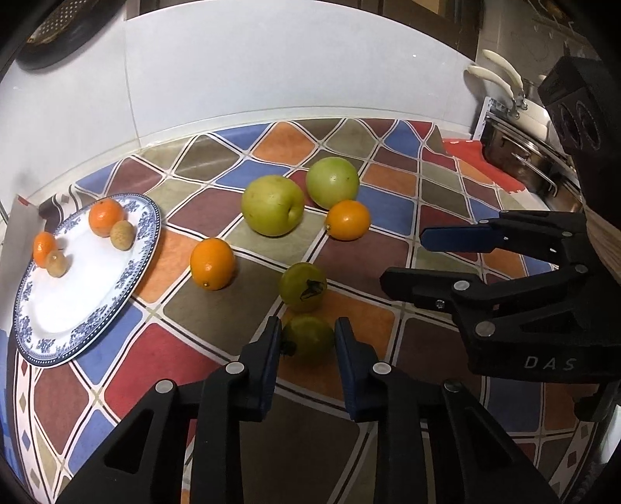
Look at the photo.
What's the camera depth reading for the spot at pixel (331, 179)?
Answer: 19.4 cm
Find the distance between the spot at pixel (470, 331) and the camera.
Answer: 6.7 cm
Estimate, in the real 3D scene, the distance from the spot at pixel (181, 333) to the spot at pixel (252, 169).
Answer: 21.8 cm
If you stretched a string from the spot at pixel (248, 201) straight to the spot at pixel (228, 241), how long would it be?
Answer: 4.0 cm
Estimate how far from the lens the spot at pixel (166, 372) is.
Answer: 11.3 cm
